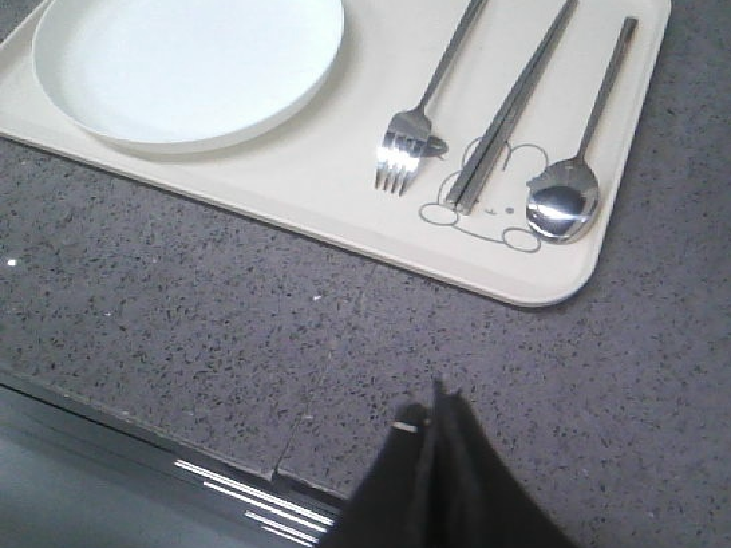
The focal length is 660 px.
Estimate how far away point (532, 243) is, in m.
0.347
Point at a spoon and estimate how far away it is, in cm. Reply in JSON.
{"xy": [564, 198], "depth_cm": 35.0}
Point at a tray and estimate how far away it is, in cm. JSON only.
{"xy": [301, 178], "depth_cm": 36.6}
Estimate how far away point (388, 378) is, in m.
0.310
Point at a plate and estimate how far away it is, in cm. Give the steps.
Position in the image: (162, 58)
Opposite edges: (34, 58), (334, 58)
Size in pixels = 334 − 34 = 300 px
True size ≈ 17.6 cm
Depth = focal length × true size ÷ size in pixels = 660 × 17.6 ÷ 300 = 38.7 cm
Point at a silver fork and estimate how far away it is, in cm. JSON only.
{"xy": [409, 140], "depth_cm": 37.6}
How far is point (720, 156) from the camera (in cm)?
37.6
